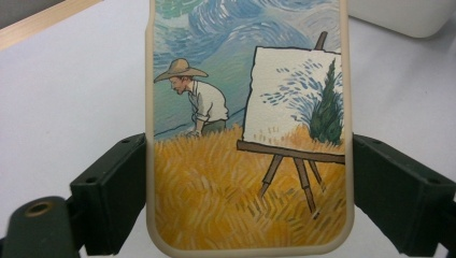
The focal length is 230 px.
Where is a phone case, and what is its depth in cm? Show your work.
Location: (248, 110)
Edge pixels: (146, 128), (351, 128)
Size in the image = 351 - 146 = 205 px
Actual size ≈ 7.2 cm
Distance from the camera = focal length · actual size / size in the image = 230 · 7.2 / 205 = 8.1 cm
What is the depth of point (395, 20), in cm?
25.4
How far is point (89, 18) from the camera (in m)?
0.316
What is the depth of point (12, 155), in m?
0.200
